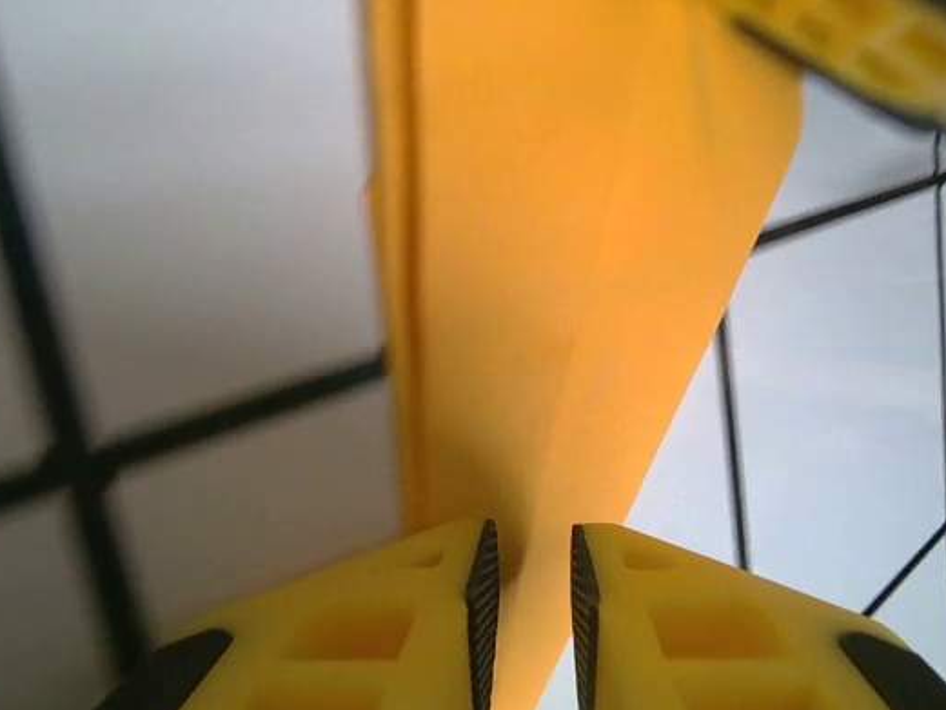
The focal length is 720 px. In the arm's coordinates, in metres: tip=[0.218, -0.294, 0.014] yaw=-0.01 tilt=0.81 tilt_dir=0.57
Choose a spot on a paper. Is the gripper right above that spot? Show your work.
Paper: pixel (563, 216)
Going straight down, the gripper lands at: (498, 538)
Gap right in the image ≈ 0.012 m
Gap up in the image ≈ 0.044 m
Image right, in the arm's axes = (cos(yaw), sin(yaw)) = (cos(-0.01), sin(-0.01)) = (1.000, -0.010)
Image up, in the arm's axes = (-sin(yaw), cos(yaw)) = (0.010, 1.000)
Move = gap right * image right + gap up * image up = 0.012 * (1.000, -0.010) + 0.044 * (0.010, 1.000) = (0.012, 0.044) m
Goal = tip + move = (0.218, -0.294) + (0.012, 0.044) = (0.230, -0.250) m
Length of the move = sqrt(0.012^2 + 0.044^2) = 0.046 m
Lined up (within 0.02 m)? 0.046 >= 0.02, so no
